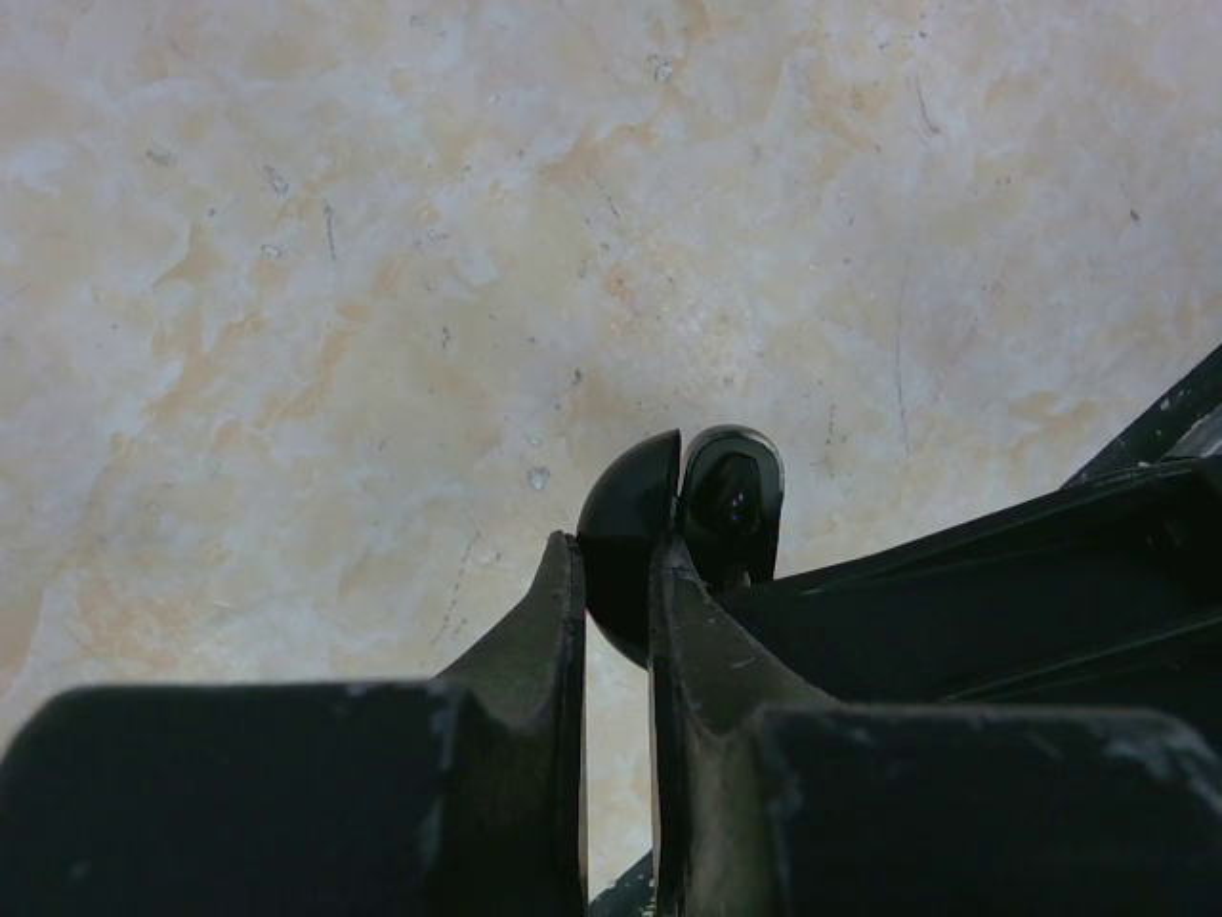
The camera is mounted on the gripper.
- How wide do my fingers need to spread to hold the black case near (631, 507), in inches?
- About 0.6 in
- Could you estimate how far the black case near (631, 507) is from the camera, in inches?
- About 5.4 in
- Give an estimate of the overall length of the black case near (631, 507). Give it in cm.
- About 3.7 cm
